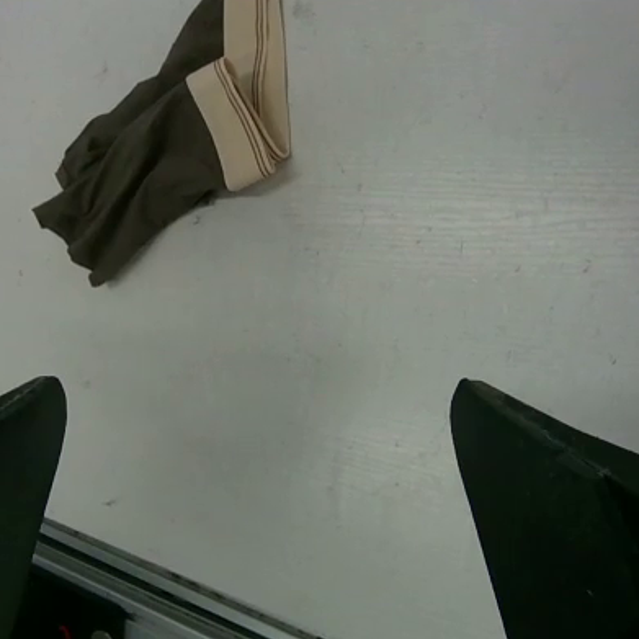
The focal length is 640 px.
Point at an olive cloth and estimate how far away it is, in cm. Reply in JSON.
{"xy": [201, 129], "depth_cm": 45.4}
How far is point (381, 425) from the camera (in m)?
0.426
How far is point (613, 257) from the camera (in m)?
0.347
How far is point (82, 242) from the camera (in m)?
0.530
